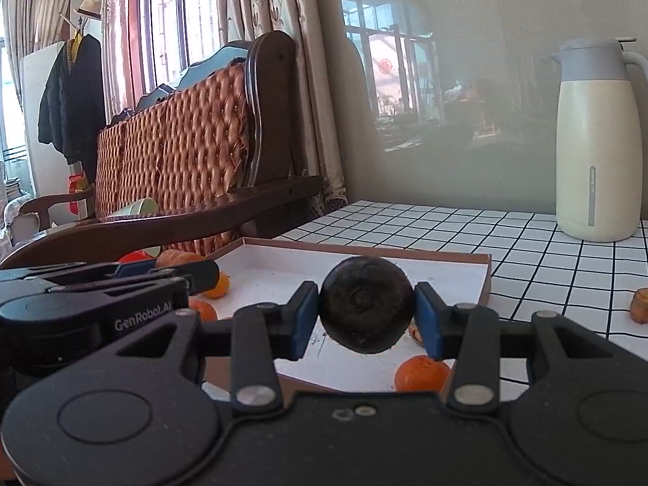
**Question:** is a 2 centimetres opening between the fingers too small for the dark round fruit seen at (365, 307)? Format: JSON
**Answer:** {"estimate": true}

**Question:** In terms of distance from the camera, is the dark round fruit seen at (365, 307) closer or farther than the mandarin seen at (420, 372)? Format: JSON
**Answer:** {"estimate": "closer"}

